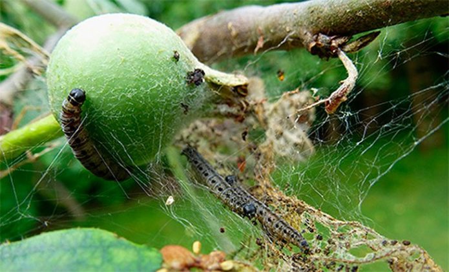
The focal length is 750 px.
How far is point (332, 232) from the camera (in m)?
0.088
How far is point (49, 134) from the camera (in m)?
0.102
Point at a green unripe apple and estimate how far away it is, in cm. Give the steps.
Position in the image: (129, 83)
Edges: (58, 42), (194, 118)
Size in pixels = √((194 − 58)² + (118 − 42)²) = 156 px
Real size ≈ 1.9 cm
Distance from the camera = focal length × real size ÷ size in pixels = 750 × 1.9 ÷ 156 = 9.1 cm
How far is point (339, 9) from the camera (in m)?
0.095
